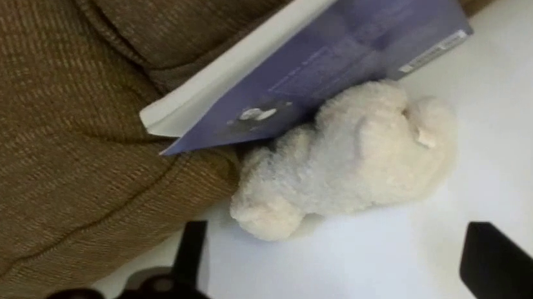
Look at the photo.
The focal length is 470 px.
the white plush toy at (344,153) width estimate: 8 centimetres
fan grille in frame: N
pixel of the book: (344,50)
